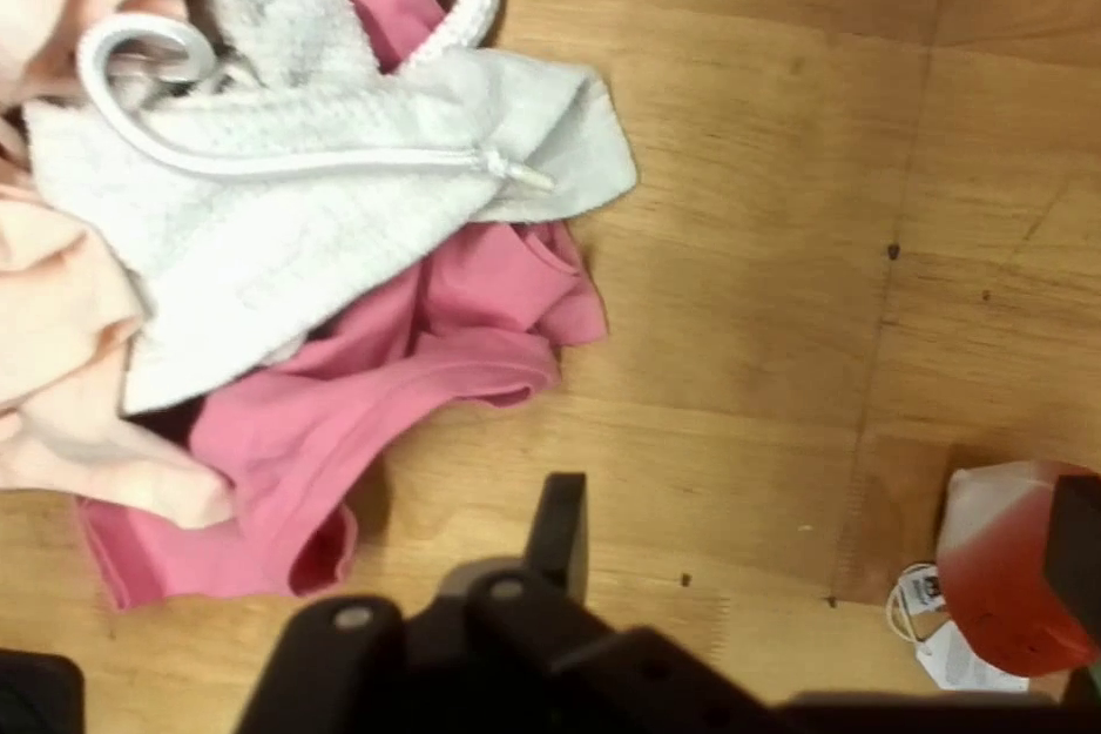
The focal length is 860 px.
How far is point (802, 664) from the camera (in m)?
0.384
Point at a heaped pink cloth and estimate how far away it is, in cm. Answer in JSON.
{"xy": [279, 458], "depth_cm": 27.9}
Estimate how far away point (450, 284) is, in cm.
31.6
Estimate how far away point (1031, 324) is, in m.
0.353
